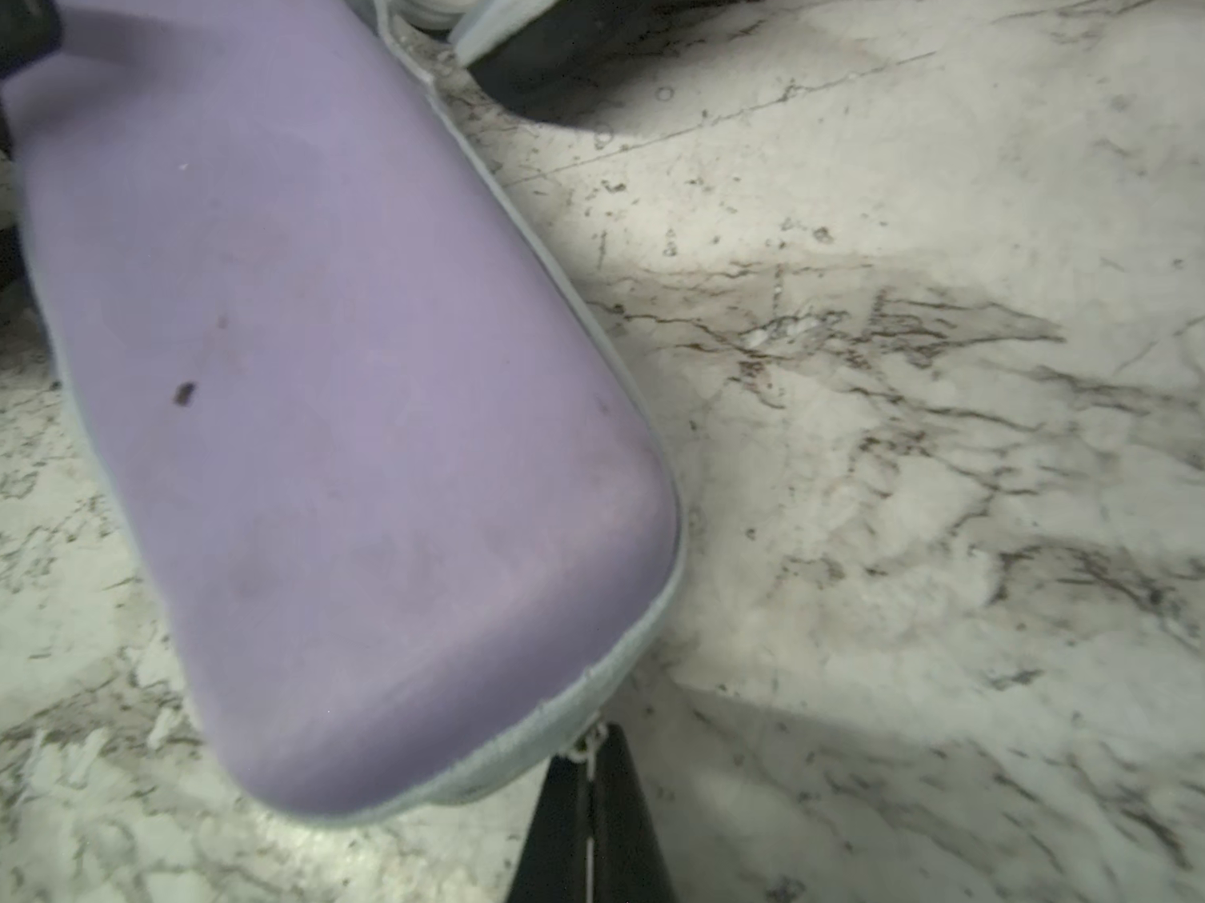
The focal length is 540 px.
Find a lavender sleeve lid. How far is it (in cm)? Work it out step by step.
Position in the image: (374, 445)
Edges: (94, 452), (546, 271)
Size in pixels = sqrt((546 - 94)^2 + (452 - 271)^2) = 487 px
Actual size ≈ 8.3 cm
Distance from the camera = focal length * actual size / size in pixels = 540 * 8.3 / 487 = 9.2 cm
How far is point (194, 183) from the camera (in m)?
0.111
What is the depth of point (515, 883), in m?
0.063
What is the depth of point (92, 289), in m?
0.105
